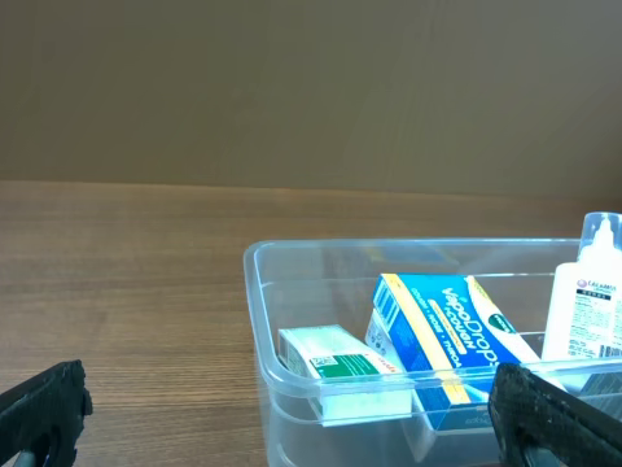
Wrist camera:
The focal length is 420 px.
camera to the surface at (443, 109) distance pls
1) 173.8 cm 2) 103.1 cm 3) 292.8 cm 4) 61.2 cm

4

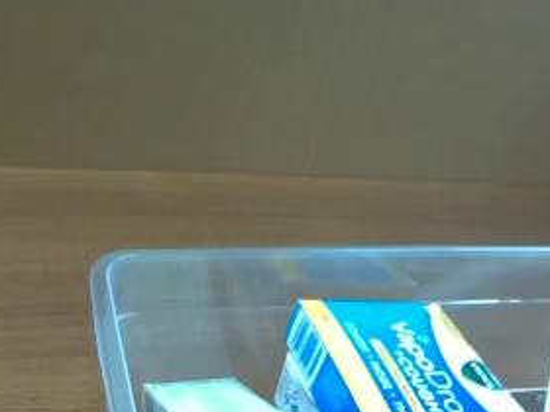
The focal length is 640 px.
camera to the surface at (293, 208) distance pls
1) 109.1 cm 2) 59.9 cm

2

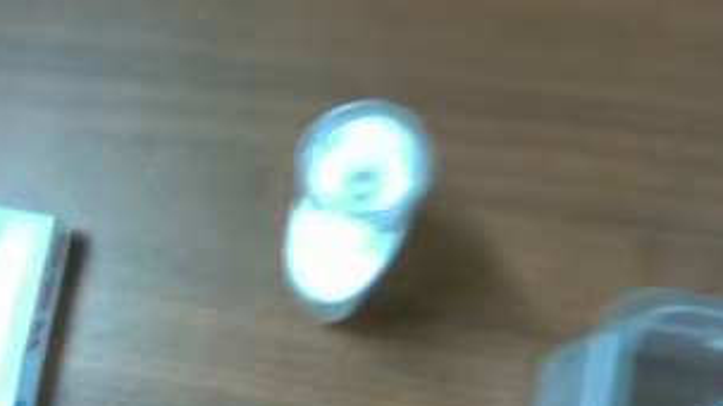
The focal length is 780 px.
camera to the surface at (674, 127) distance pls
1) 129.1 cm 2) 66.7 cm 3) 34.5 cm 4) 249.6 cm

3

